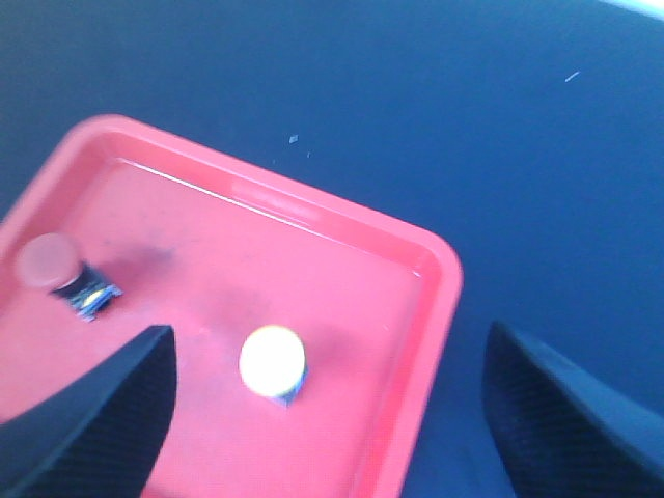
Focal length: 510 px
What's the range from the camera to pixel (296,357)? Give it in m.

0.314 meters.

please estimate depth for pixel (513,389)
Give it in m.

0.098 meters.

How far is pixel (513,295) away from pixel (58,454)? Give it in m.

0.399 meters.

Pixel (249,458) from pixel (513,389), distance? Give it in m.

0.301 meters.

